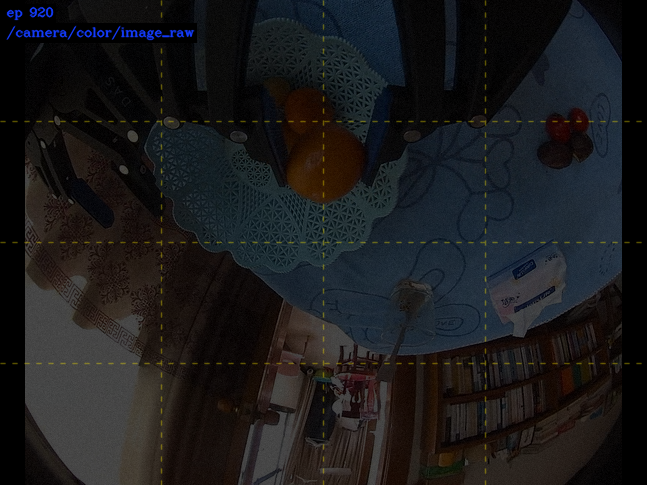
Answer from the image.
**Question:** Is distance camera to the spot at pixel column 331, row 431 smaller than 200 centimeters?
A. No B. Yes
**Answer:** A.

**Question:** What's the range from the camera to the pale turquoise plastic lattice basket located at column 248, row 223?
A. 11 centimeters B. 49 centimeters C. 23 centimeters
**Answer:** C.

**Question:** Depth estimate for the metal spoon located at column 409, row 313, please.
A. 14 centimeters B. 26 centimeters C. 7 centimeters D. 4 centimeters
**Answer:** B.

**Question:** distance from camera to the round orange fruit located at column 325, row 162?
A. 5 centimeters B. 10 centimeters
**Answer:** B.

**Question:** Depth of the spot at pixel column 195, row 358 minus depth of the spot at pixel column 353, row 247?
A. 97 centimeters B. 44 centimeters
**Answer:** B.

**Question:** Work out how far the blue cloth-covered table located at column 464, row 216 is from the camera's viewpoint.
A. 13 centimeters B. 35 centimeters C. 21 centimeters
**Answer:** C.

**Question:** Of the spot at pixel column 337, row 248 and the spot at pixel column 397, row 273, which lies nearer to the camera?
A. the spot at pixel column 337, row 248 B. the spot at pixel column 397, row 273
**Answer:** A.

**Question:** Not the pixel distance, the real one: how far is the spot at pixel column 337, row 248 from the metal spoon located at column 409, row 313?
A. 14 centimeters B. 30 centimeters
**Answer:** A.

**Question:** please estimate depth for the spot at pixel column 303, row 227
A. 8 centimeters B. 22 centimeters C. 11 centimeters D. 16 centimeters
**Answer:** B.

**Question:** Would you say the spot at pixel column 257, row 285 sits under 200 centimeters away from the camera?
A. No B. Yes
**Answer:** B.

